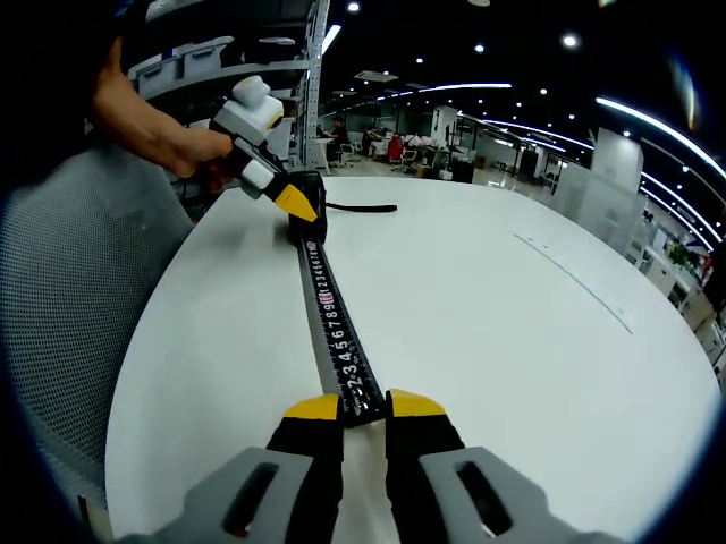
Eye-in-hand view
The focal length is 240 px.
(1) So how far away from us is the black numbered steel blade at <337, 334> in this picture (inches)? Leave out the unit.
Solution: 6.2
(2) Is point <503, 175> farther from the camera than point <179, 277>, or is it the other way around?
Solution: point <503, 175>
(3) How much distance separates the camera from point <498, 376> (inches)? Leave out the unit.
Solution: 6.0
